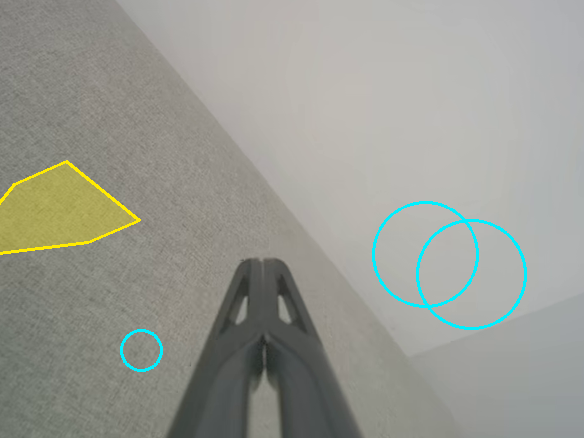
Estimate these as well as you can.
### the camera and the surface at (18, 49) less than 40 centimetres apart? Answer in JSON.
{"estimate": true}

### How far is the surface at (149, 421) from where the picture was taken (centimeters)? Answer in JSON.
{"estimate_cm": 19.3}

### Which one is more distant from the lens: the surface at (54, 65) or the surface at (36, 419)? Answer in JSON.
{"estimate": "surface at (54, 65)"}

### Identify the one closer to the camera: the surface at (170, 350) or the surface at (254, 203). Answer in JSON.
{"estimate": "surface at (170, 350)"}

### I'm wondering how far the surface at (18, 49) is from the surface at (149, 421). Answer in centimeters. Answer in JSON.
{"estimate_cm": 23.3}

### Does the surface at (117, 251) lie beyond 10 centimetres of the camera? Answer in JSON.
{"estimate": true}

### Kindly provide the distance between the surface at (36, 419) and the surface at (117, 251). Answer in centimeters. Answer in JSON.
{"estimate_cm": 9.1}

